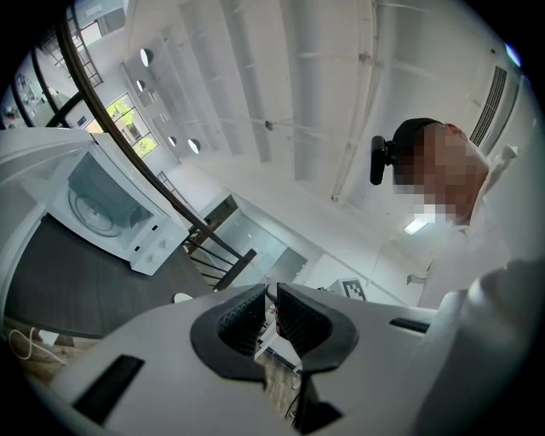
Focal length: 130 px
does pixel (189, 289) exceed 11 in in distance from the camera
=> yep
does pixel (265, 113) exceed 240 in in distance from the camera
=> nope
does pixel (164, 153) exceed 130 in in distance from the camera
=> yep
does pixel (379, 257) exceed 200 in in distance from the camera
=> nope
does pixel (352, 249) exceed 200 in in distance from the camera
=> nope
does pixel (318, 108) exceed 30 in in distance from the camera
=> yep
